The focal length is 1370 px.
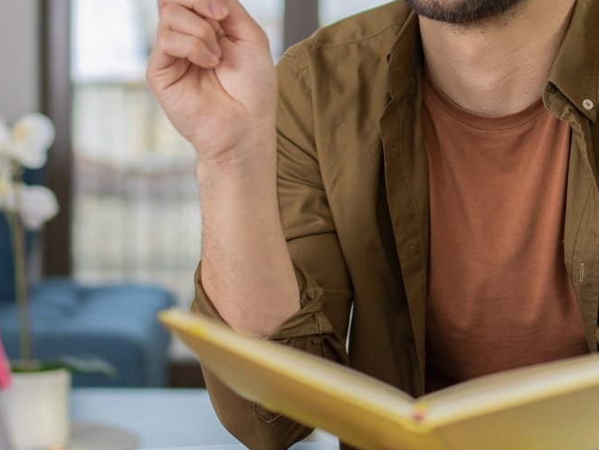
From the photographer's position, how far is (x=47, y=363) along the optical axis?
2.31 meters

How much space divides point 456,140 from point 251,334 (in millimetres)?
397

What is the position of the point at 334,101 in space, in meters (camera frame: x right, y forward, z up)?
(0.04, 1.44, 0.13)

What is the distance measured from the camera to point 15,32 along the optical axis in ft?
15.0

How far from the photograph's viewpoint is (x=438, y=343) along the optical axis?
1.41m

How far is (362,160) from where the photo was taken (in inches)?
55.6

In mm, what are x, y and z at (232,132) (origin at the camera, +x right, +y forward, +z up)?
(-55, 1135, 77)

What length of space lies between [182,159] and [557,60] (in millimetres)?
3442

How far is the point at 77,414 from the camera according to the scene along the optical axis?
8.13 ft

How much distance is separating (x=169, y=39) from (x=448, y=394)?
1.53 feet

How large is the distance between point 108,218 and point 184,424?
2453mm

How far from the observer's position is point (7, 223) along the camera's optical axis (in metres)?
3.83

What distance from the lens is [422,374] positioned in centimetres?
137

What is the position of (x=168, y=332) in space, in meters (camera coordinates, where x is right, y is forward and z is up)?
(-0.36, 3.82, -0.30)

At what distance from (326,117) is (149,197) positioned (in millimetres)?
3379

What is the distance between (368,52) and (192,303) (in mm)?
431

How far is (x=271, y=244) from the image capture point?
1.16 meters

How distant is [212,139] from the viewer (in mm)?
1132
